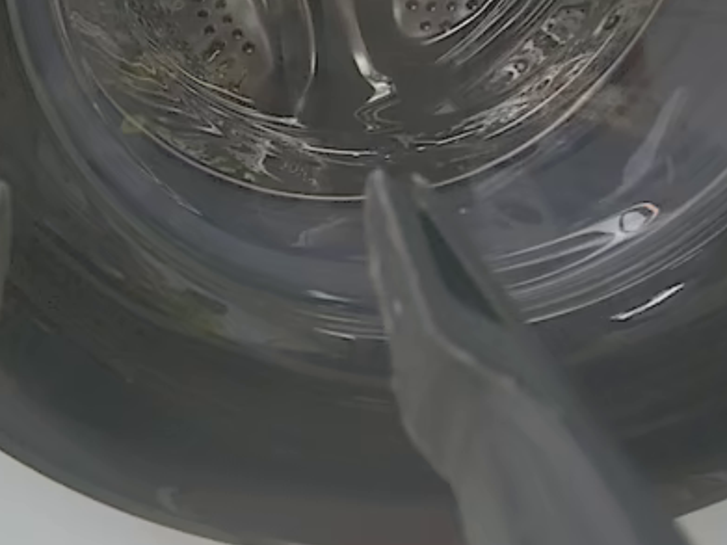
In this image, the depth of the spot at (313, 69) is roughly 38.8 centimeters.
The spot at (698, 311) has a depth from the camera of 38.9 centimeters.
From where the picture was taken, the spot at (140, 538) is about 45.4 centimeters away.
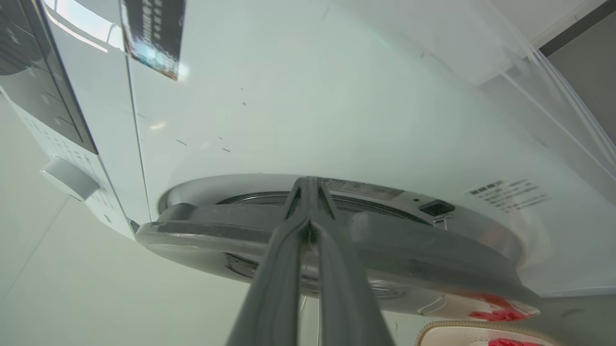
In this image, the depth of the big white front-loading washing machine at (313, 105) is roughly 11.8 centimeters.
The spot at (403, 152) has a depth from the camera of 13.8 centimeters.
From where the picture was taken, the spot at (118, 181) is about 23.7 centimeters away.
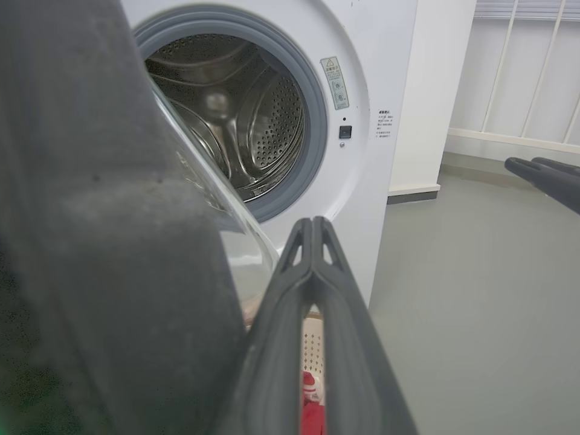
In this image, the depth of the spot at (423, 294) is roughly 81.7 centimeters.
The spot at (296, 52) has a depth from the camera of 43.0 centimeters.
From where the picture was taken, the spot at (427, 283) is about 85.6 centimeters away.
